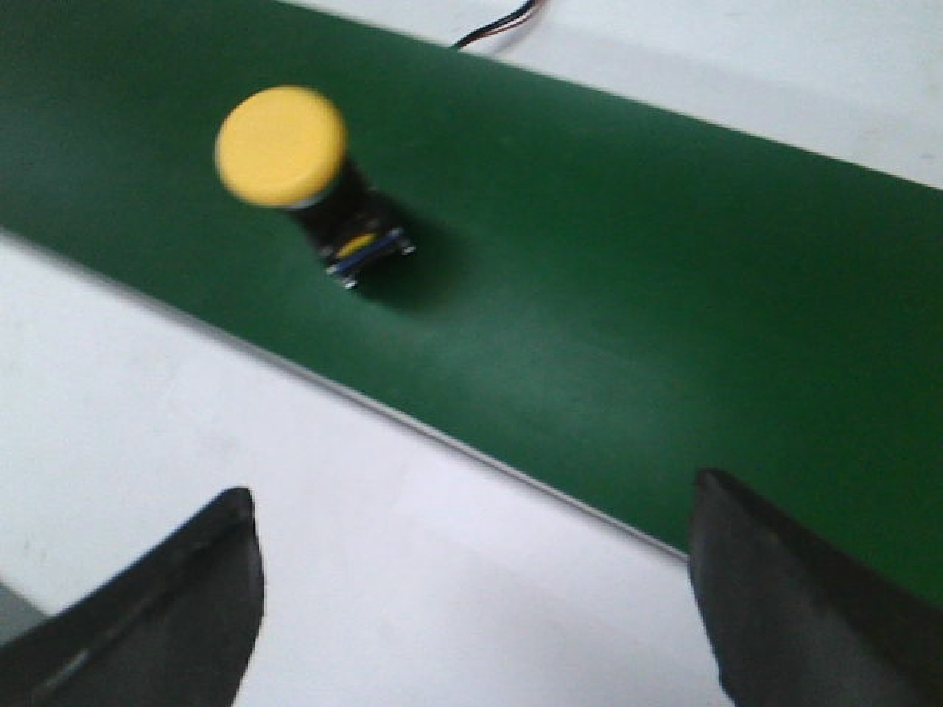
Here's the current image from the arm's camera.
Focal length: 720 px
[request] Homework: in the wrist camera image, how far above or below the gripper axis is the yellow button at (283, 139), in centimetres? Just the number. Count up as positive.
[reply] 5.1
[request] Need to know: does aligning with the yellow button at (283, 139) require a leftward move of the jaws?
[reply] yep
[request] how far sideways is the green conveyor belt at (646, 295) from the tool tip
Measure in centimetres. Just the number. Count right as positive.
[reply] 5.9
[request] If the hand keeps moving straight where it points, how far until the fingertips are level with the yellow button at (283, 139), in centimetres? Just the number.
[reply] 11.0
